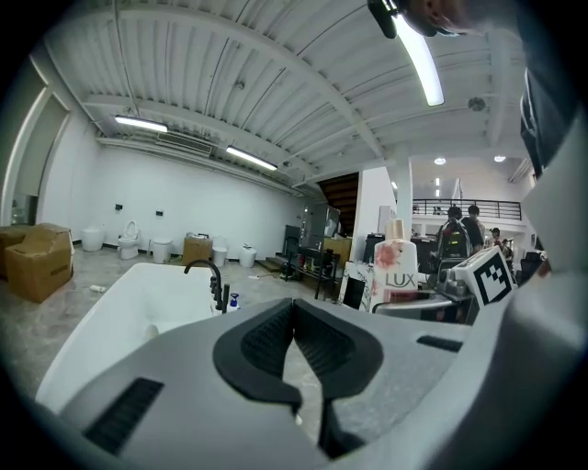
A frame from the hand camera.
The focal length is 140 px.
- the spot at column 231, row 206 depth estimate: 3.739 metres
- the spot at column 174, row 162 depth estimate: 2.652 metres
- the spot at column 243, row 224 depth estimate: 4.005 metres
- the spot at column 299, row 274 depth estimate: 3.288 metres
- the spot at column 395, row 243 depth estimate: 0.161 metres
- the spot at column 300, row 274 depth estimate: 3.320 metres
